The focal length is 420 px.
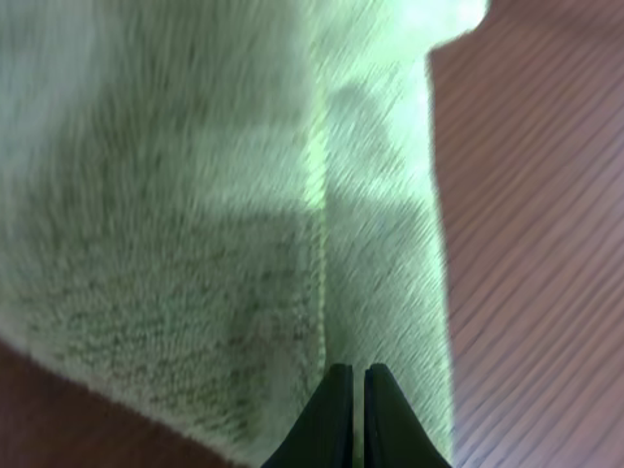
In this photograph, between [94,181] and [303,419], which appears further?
[94,181]

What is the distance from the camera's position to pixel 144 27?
0.387ft

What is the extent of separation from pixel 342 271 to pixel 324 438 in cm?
5.9

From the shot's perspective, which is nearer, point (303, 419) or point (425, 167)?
point (303, 419)

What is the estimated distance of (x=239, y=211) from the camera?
115 mm

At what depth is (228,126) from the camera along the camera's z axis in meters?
0.117

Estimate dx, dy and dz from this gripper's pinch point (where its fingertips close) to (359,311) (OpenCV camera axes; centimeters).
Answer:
(0.4, -1.3, 2.1)

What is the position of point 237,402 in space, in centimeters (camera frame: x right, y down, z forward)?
(-1.9, 4.3, 11.1)

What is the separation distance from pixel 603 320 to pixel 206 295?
0.118 m

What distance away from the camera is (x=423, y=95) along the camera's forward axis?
0.127 metres

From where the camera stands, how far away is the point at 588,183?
0.127 m

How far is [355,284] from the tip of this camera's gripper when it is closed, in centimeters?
3.0

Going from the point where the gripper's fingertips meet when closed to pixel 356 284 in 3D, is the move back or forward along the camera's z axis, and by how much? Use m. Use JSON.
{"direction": "forward", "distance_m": 0.022}

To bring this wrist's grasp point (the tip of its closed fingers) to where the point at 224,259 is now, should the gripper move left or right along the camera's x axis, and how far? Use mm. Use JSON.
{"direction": "left", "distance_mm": 32}

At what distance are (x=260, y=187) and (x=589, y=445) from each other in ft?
0.396

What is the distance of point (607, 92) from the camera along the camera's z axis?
133mm

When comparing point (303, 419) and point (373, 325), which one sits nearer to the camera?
point (303, 419)

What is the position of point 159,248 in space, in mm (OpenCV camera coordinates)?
(-39, 4, 114)

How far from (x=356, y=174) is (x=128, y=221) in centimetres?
6.2

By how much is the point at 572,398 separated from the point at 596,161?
0.075 metres

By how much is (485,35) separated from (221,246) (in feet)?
0.351

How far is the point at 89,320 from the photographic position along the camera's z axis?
4.39 inches

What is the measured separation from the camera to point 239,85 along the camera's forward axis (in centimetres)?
11.8

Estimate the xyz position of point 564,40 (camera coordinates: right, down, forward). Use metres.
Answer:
(0.086, -0.066, 0.135)

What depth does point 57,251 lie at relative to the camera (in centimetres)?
11.2
